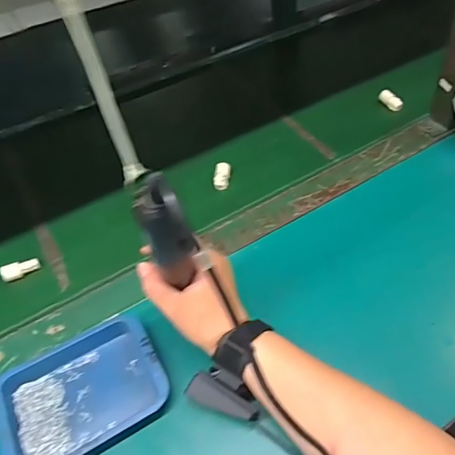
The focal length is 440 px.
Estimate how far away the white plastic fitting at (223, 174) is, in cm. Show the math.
Endpoints: (224, 162), (219, 191)
Real size ≈ 4.5 cm
Size in the image = √((224 - 219)² + (191 - 162)²) = 29 px
Depth = focal length · real size / size in the image = 440 · 4.5 / 29 = 68.3 cm
